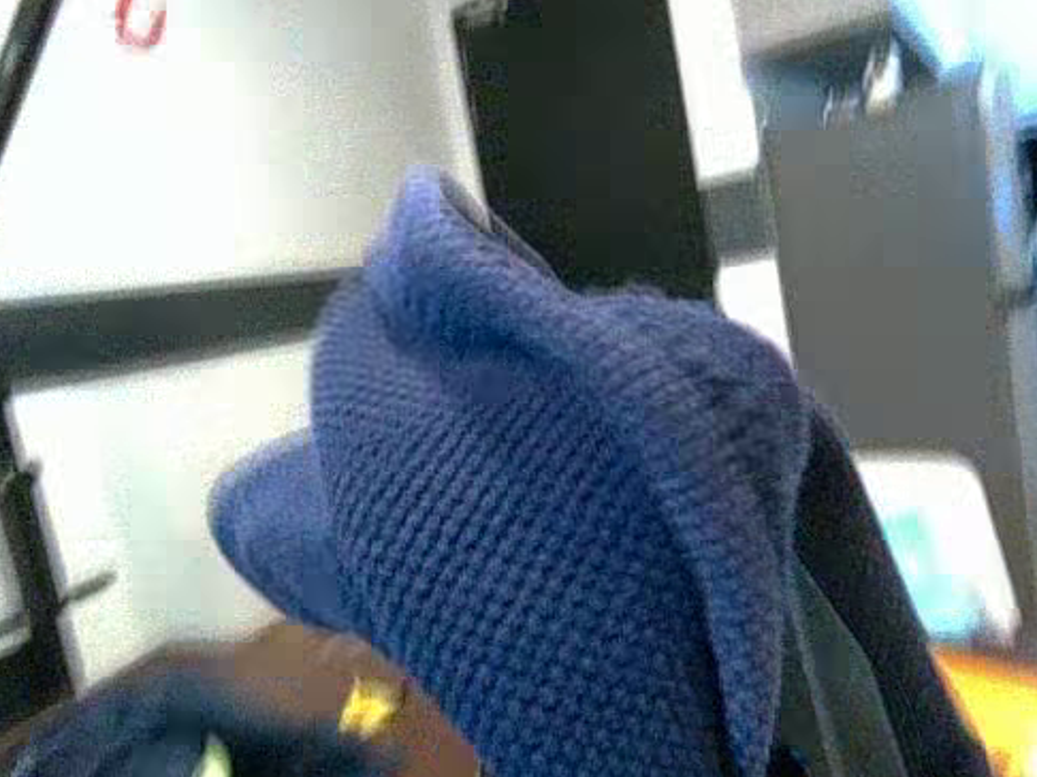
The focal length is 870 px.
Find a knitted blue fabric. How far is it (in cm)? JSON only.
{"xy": [536, 496], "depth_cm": 6.2}
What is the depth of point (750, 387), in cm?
6.8
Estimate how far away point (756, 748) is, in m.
0.06
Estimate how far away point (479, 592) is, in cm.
6.1
